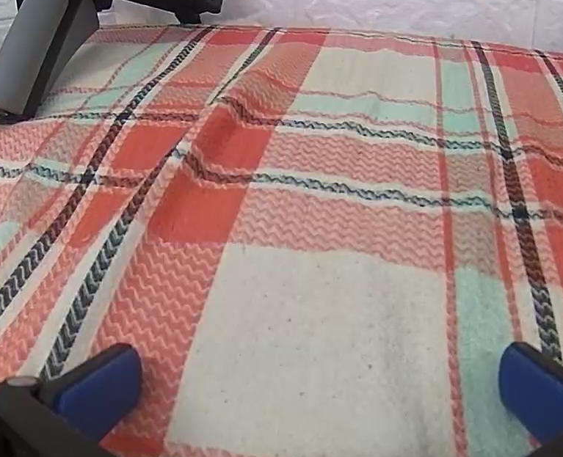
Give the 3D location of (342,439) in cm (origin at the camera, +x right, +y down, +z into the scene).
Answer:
(1.4, 5.2, 12.7)

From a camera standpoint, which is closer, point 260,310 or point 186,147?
point 260,310

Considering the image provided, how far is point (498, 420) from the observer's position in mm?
128

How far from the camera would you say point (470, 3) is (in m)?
0.38

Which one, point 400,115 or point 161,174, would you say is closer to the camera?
point 161,174

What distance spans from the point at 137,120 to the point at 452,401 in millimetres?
201

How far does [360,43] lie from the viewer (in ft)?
1.16

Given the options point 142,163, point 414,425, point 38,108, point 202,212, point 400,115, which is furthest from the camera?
point 38,108

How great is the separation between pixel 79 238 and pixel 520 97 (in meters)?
0.24

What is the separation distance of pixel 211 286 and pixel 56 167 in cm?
11.5

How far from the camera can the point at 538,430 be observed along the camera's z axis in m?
0.11

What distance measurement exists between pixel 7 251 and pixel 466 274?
168mm

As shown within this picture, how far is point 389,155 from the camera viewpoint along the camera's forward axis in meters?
0.23

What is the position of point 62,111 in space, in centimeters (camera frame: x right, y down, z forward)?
(-12.4, -6.6, 28.9)

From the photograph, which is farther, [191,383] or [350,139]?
[350,139]

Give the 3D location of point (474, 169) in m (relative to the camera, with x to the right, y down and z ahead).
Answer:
(0.081, -0.025, 0.219)

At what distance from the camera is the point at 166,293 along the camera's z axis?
0.558ft

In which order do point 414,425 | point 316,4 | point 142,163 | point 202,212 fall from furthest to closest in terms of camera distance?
point 316,4 > point 142,163 > point 202,212 > point 414,425

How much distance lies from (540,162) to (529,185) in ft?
0.07

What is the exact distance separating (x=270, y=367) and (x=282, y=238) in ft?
0.18

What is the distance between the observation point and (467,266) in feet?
0.56

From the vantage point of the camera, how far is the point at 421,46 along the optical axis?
356 mm

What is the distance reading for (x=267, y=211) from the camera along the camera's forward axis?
20.0 cm
